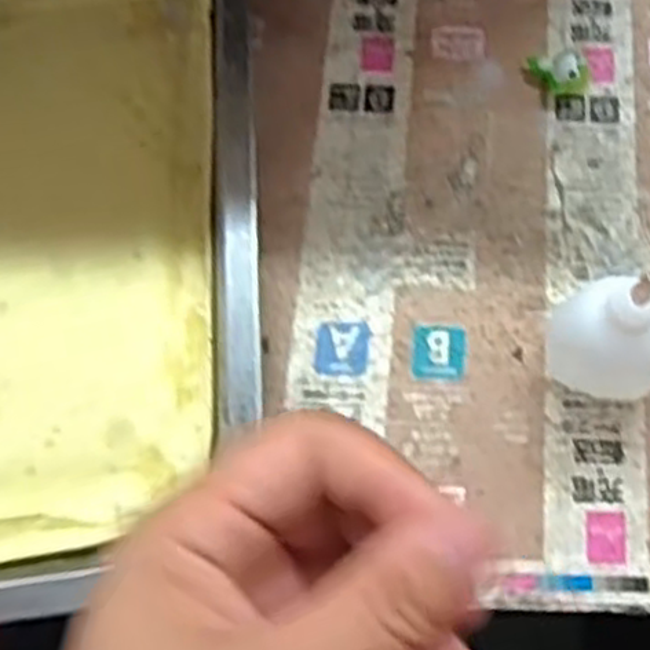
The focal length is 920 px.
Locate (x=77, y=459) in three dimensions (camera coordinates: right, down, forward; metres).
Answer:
(-0.083, 0.044, 0.360)

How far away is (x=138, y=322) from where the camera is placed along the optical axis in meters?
0.37

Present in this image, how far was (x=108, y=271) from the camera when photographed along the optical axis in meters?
0.38

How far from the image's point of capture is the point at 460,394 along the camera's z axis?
0.35 m

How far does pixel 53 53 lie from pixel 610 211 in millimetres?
242

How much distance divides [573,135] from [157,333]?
180 mm

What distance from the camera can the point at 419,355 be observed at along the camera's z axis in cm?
35.3

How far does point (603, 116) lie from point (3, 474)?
0.856 ft

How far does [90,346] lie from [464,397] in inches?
5.51

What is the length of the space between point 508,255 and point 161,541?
0.613 ft

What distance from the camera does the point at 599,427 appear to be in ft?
1.11

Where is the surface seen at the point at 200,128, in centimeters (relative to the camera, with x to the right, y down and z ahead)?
(-4.9, -8.0, 38.0)

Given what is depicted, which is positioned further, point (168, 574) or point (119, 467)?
point (119, 467)

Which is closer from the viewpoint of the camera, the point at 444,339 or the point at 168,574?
the point at 168,574

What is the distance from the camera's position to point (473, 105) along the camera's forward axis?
376 millimetres

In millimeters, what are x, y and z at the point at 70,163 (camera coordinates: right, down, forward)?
(-99, -66, 389)

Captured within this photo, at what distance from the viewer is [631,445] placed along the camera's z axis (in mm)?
337

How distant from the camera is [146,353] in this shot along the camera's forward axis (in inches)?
14.41

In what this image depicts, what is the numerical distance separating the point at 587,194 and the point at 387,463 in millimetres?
178

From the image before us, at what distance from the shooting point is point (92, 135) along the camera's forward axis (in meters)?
0.39
